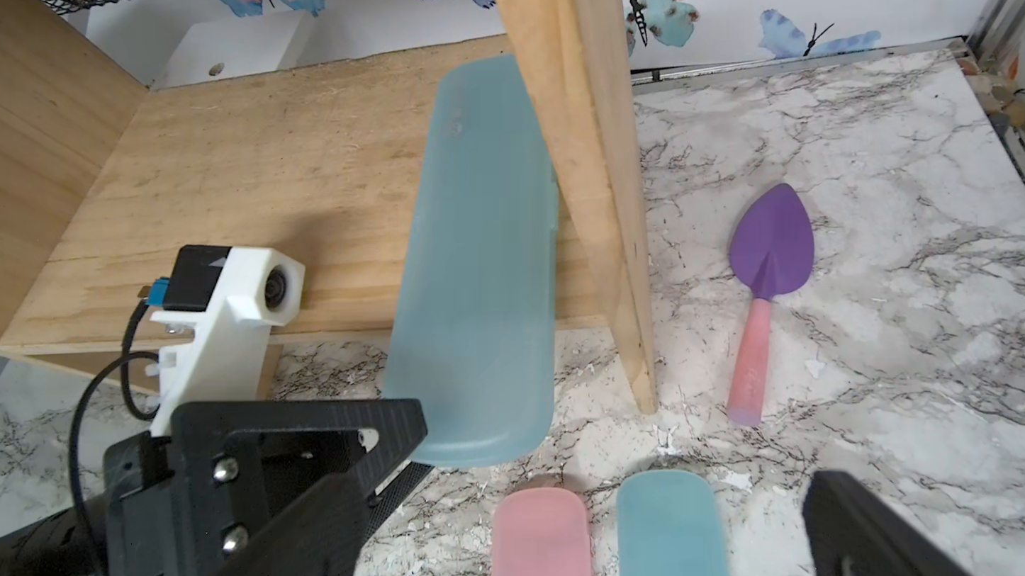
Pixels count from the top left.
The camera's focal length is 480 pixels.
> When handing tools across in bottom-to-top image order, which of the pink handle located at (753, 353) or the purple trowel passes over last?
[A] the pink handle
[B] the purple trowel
[B] the purple trowel
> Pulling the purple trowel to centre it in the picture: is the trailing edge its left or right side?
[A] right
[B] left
[A] right
